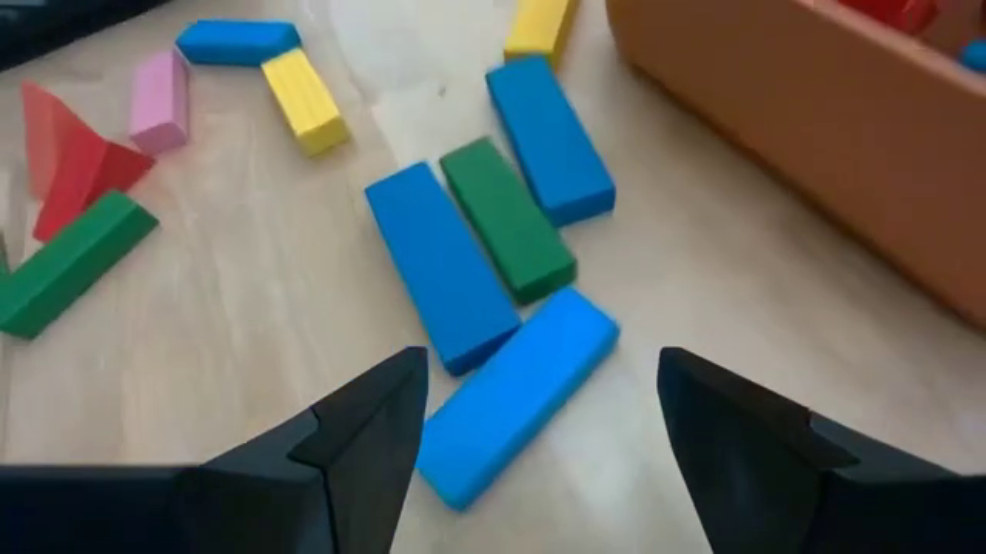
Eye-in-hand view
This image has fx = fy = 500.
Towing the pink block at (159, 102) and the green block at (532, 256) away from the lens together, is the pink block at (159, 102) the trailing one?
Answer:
no
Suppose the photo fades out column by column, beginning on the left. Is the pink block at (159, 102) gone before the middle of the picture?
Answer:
yes
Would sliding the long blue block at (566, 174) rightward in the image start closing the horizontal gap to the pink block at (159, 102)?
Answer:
no
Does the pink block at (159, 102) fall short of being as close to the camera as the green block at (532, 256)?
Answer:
yes
